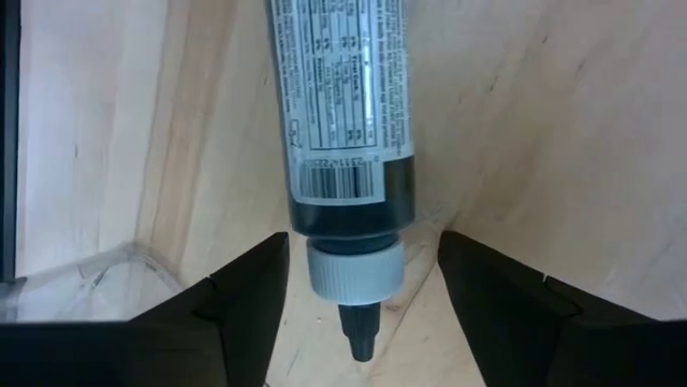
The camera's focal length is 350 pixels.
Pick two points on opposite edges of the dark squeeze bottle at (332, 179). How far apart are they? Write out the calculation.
Actual span ≈ 3.1 cm
Edge pixels: (287, 183), (413, 172)
Apparent span = √((413 - 287)² + (183 - 172)²) = 126 px
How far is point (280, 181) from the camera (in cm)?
12.1
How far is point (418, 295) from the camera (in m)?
0.116
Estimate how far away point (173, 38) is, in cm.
12.0
